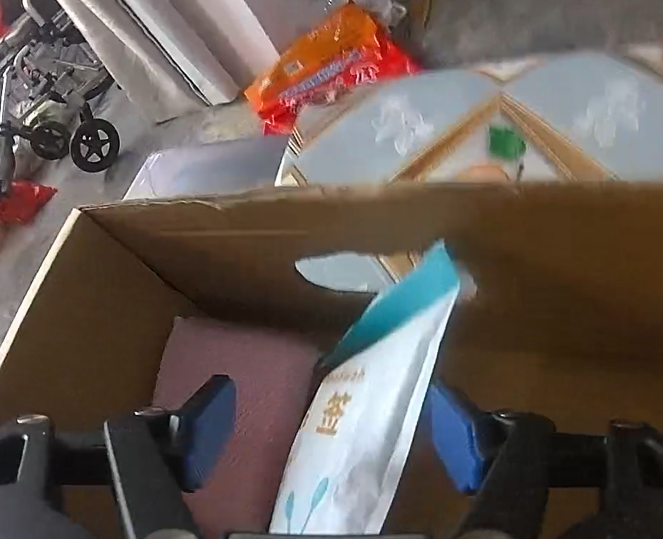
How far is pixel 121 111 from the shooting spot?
5.735 ft

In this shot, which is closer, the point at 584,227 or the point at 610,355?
the point at 584,227

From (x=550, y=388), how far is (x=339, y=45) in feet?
3.990

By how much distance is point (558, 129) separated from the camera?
297 mm

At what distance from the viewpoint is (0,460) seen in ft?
0.232

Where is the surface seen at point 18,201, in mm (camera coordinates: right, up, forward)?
(-1126, 244, 1686)

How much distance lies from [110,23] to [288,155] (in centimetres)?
116.5

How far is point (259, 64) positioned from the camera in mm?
1386

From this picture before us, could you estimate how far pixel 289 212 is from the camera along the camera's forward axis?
18.7cm

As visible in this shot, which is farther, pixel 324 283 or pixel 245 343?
pixel 245 343

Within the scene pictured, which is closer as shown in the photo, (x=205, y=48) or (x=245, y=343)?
(x=245, y=343)

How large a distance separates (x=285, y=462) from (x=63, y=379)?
0.367 feet

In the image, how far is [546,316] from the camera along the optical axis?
0.618 feet

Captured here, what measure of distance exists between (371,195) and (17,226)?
196.8cm

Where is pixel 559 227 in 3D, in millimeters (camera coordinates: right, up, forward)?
(68, 12, 149)

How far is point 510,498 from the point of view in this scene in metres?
0.066

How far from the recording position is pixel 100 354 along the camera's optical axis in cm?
24.6

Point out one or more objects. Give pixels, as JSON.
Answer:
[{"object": "bag", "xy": [378, 398]}]
